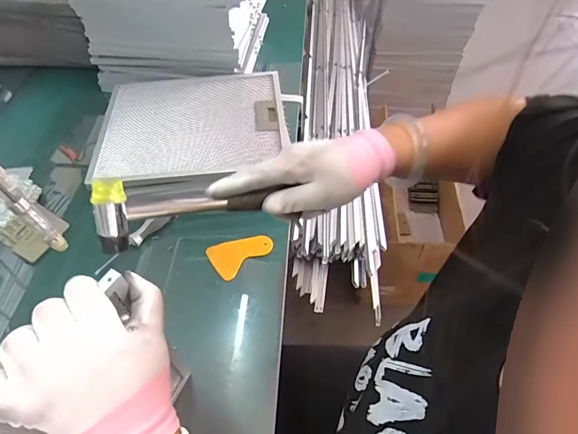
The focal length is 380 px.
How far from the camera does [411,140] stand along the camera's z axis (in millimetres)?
378

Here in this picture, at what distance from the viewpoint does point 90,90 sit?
1.007 m

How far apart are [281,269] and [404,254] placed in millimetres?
437

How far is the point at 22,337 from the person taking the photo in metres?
0.241

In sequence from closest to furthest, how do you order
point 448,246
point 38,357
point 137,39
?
point 38,357 → point 137,39 → point 448,246

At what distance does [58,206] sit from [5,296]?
1000 mm

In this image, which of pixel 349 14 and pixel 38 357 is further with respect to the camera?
pixel 349 14

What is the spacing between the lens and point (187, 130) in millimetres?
824

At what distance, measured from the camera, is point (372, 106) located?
1.659 m

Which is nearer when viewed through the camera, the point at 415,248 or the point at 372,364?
the point at 372,364

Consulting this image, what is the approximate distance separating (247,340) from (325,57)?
33.31 inches

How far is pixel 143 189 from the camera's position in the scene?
0.633m

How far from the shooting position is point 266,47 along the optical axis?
1.282 meters

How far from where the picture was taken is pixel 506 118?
412 millimetres

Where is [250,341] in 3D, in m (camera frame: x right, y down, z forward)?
(-0.055, 0.177, 0.545)

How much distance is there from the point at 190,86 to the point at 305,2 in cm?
68.2

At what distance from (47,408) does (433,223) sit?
114.3 cm

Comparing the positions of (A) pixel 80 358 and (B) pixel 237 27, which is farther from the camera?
(B) pixel 237 27

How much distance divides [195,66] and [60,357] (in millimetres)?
718

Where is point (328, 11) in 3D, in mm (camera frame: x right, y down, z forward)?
(127, -666, 1247)

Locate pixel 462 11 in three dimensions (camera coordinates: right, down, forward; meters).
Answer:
(0.597, -0.705, 1.333)

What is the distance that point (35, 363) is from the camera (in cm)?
23.5

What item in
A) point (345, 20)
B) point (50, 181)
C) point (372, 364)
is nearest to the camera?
point (372, 364)
